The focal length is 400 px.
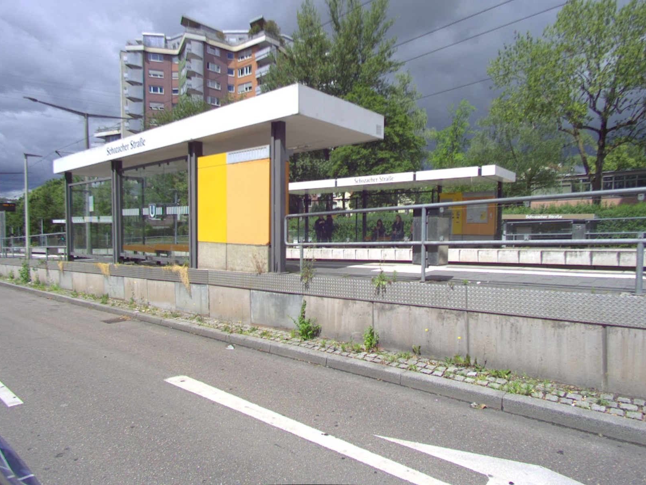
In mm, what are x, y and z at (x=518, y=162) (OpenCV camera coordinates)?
(16408, -6522, 34337)

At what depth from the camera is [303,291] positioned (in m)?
5.77

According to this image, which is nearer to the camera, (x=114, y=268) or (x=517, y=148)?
(x=114, y=268)

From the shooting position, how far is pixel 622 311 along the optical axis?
11.4 feet

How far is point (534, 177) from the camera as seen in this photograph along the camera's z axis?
36.6m

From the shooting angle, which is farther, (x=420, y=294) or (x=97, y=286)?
(x=97, y=286)

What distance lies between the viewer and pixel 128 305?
906 cm

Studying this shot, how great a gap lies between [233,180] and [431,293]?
3.93 metres

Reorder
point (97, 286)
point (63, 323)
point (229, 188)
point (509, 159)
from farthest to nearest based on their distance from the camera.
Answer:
1. point (509, 159)
2. point (97, 286)
3. point (63, 323)
4. point (229, 188)

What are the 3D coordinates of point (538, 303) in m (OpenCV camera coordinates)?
(2.03, 0.56, 3.86)

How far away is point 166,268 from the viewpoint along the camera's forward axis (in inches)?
326

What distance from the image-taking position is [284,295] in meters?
6.01

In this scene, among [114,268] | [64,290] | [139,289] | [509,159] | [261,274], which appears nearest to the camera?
[261,274]

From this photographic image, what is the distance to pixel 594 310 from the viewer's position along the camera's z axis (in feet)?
11.7

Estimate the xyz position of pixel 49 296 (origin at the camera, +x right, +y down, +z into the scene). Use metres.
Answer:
(-7.97, 1.52, 11.53)

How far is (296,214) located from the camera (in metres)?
6.03

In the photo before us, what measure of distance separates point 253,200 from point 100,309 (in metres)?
5.21

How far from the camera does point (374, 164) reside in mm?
36457

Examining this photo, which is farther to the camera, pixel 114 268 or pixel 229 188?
pixel 114 268

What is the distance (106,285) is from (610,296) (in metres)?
10.6

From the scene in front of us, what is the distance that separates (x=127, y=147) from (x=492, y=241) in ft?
26.7

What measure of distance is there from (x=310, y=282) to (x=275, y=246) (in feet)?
3.11

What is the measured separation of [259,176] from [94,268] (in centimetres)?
693
